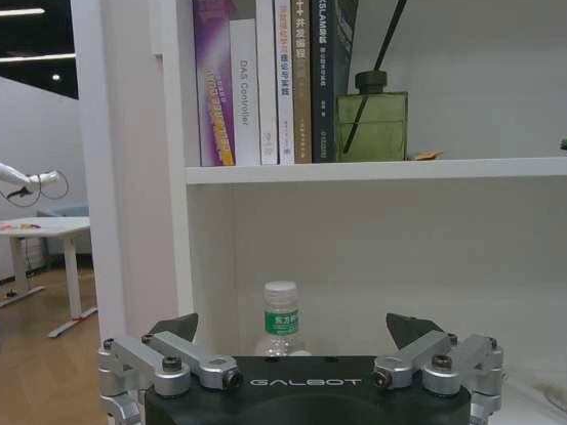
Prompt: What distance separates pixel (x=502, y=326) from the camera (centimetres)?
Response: The estimated depth of pixel (x=502, y=326) from the camera is 66 centimetres.

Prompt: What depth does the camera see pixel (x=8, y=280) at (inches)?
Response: The camera sees pixel (x=8, y=280) at a depth of 146 inches.

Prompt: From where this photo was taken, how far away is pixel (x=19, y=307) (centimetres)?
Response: In this image, the depth of pixel (x=19, y=307) is roughly 319 centimetres.

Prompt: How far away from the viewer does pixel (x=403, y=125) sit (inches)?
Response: Pixel (x=403, y=125) is at a depth of 20 inches.

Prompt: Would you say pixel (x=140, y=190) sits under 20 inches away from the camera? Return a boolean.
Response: False

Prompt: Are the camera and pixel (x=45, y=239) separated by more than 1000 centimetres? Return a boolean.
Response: False

